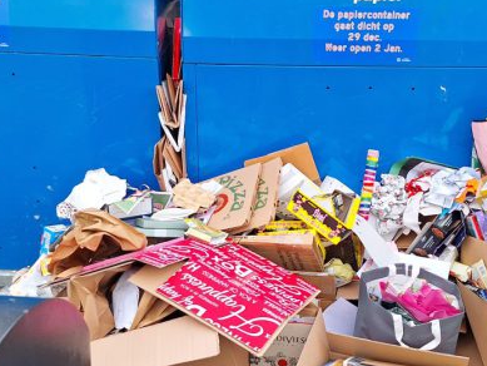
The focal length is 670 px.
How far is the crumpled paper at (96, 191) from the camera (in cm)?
312.9
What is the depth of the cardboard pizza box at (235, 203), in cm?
300.8
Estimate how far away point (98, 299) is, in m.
2.482
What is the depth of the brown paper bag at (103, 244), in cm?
270.3
